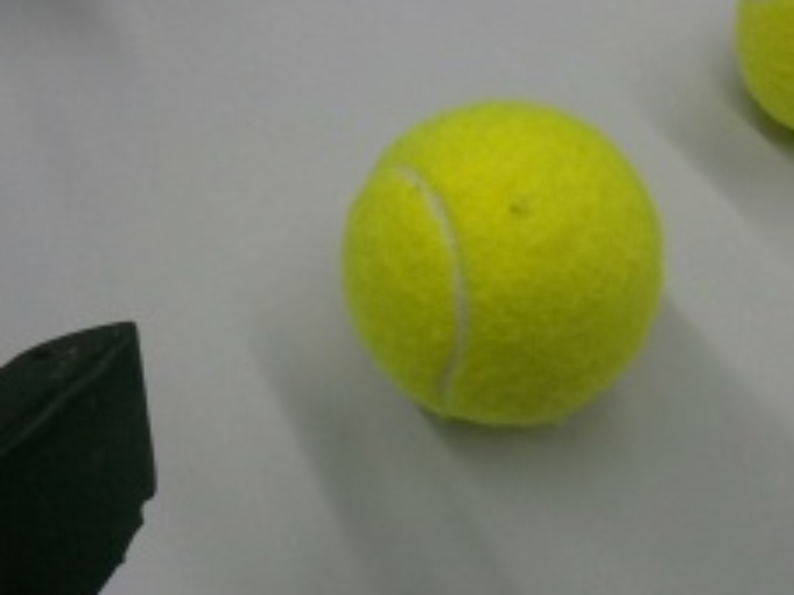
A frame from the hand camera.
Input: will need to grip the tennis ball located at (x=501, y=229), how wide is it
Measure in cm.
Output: Approximately 6.0 cm
